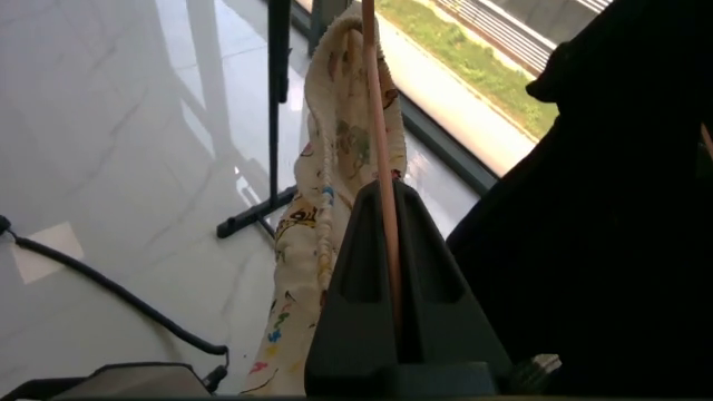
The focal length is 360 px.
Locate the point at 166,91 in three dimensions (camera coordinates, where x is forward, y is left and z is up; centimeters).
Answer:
(117.7, 61.3, 35.8)

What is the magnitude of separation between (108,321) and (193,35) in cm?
104.2

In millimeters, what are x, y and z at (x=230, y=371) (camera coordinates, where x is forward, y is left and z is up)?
(810, 278, -386)

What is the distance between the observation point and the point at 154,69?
47.93 inches

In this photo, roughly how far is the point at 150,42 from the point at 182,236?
79.1 centimetres

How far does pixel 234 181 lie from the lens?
1.054m

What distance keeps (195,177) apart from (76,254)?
1.125ft

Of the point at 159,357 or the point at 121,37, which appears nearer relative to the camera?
the point at 159,357

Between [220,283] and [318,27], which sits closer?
[220,283]

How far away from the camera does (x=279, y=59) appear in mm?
696

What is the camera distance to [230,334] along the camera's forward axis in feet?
2.788

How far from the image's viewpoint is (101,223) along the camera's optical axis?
93.4 cm

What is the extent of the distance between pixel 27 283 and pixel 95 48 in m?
0.822

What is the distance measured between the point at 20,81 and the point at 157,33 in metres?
0.449

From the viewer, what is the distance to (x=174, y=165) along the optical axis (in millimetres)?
1046

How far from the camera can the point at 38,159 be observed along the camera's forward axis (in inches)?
38.75

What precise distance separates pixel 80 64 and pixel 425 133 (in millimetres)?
1157

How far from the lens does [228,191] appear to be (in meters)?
1.035

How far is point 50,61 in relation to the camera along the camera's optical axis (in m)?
1.157

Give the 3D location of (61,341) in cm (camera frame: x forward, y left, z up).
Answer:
(79.0, 64.6, -31.2)
